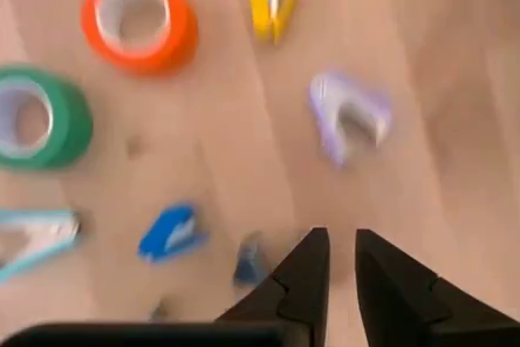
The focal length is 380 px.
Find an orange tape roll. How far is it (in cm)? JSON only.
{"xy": [111, 0], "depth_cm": 22.2}
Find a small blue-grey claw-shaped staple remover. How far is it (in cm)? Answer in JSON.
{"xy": [48, 228], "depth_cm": 23.3}
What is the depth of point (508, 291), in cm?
24.4
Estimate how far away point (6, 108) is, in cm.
22.4
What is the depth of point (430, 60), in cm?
24.1
